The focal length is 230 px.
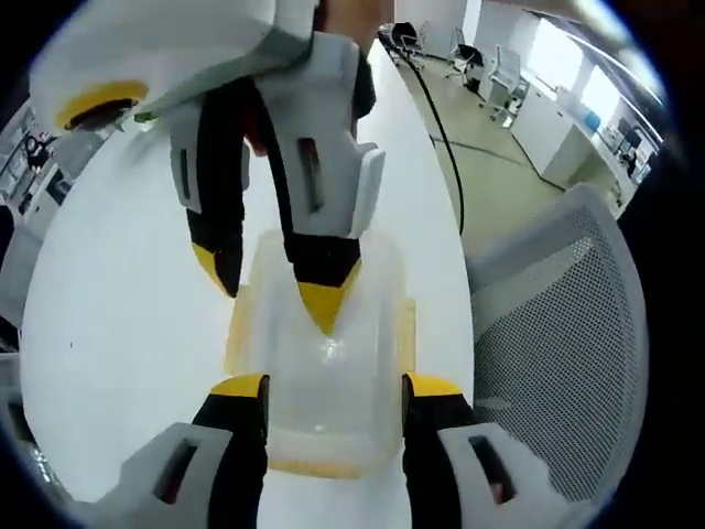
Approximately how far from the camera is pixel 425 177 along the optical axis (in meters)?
0.30

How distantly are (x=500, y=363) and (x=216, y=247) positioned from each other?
0.922 feet

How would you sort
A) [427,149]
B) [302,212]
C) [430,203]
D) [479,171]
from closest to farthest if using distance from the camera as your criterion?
[302,212] → [430,203] → [427,149] → [479,171]

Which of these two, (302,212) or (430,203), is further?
(430,203)

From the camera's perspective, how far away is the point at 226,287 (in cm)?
13.4

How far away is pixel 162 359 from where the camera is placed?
188 mm

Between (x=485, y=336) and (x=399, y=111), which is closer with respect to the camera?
(x=485, y=336)

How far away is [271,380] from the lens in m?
0.19

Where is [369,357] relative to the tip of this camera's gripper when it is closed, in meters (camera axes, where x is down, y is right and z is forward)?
(0.032, 0.024, 0.079)

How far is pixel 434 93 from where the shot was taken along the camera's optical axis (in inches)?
85.64

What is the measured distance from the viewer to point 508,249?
0.655 feet

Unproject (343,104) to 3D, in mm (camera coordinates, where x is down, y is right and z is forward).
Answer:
(-46, -1, 55)

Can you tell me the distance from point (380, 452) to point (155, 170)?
0.58 metres

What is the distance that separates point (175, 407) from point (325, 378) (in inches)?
6.84

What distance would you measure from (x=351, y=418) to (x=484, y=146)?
2.38 metres

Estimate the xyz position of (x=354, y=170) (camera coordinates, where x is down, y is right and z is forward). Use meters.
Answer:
(-0.030, 0.002, 0.067)

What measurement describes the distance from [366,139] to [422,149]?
0.09 m

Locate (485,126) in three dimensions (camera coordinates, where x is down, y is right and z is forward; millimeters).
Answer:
(-1569, 1548, 1905)

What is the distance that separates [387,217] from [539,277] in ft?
0.61

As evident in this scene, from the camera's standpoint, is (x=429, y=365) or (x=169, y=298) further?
(x=169, y=298)

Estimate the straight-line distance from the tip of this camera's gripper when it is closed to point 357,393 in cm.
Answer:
9.0

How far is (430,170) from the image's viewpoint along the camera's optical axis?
313mm

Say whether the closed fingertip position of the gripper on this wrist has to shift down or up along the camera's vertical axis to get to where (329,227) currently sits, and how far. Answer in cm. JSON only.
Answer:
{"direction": "up", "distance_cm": 6.4}

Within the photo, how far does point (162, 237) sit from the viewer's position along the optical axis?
0.26m

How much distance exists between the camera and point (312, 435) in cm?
16.9

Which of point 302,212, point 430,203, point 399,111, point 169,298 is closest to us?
point 302,212

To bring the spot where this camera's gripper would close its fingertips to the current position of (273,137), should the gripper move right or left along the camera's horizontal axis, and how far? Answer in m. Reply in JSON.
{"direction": "left", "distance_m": 0.022}
